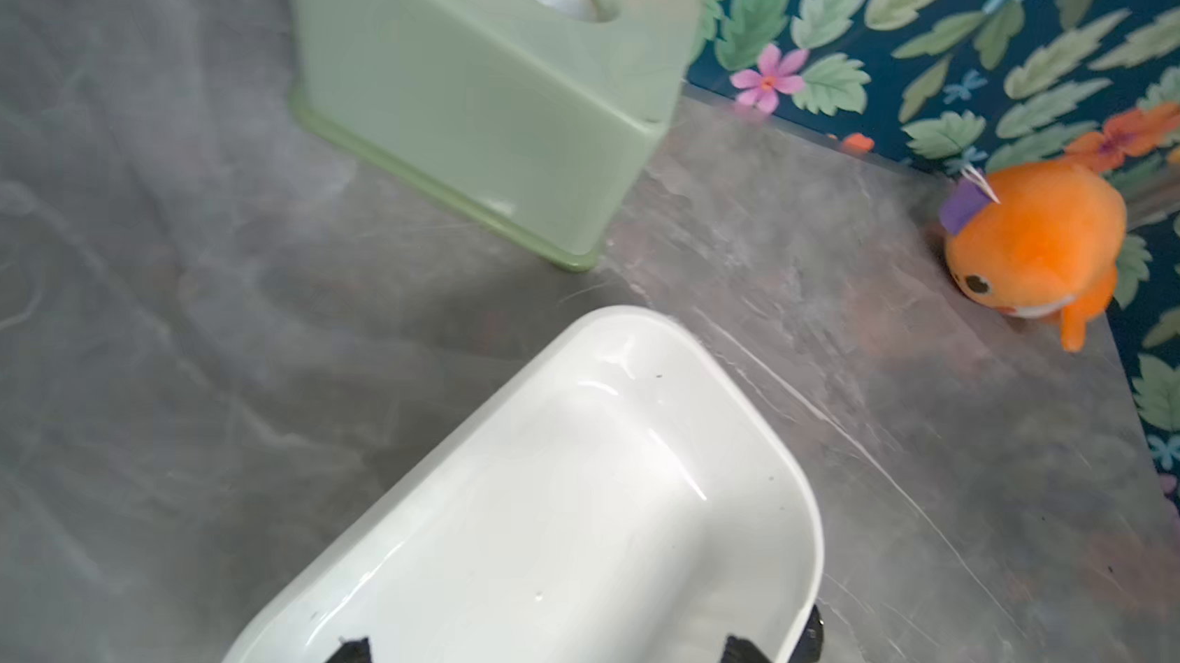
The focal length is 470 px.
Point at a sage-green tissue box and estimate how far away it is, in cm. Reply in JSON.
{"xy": [505, 102], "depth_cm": 21.1}
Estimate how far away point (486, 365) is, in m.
0.257
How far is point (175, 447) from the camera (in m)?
0.200
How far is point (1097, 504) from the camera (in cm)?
43.5
